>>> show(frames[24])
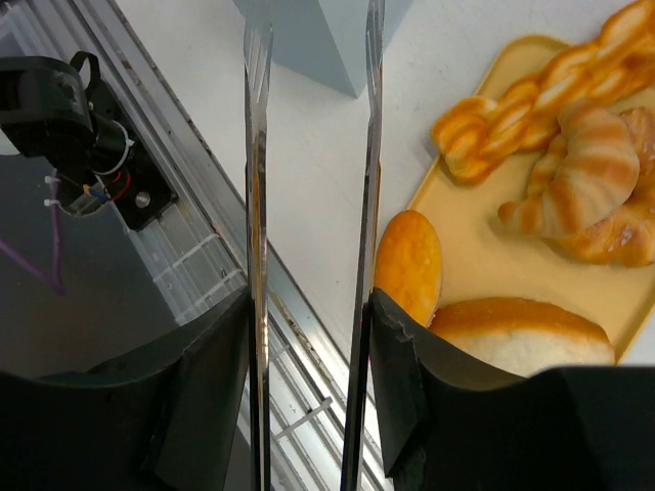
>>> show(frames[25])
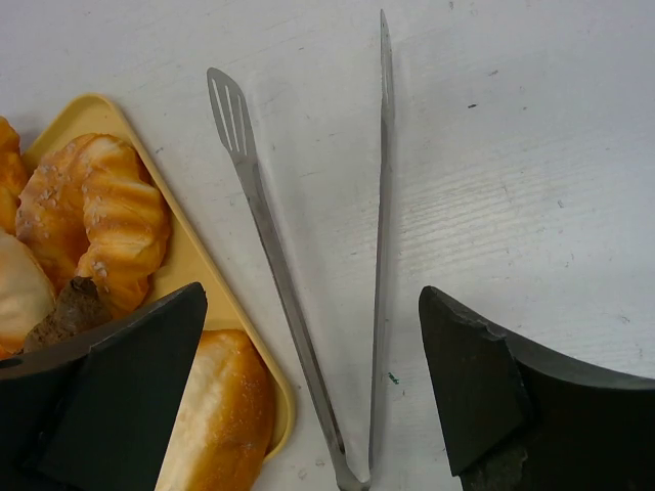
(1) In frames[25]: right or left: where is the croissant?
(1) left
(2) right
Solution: 1
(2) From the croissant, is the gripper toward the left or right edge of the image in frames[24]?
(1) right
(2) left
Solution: 2
